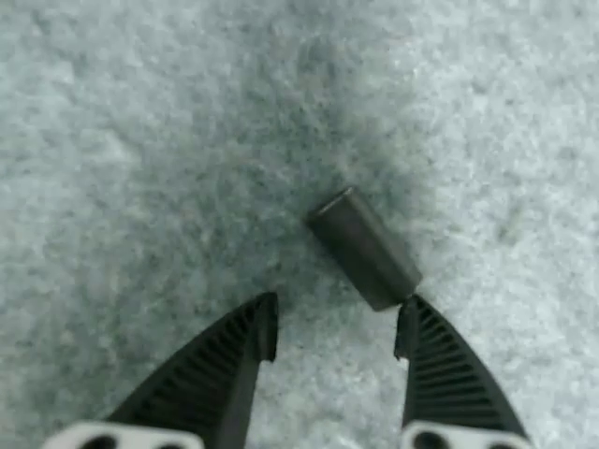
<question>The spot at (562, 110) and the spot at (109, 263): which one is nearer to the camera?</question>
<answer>The spot at (109, 263).</answer>
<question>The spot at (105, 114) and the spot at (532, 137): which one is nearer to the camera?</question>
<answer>The spot at (105, 114).</answer>
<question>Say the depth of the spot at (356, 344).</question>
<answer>0.127 m.</answer>
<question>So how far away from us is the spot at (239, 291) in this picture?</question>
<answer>0.121 m.</answer>
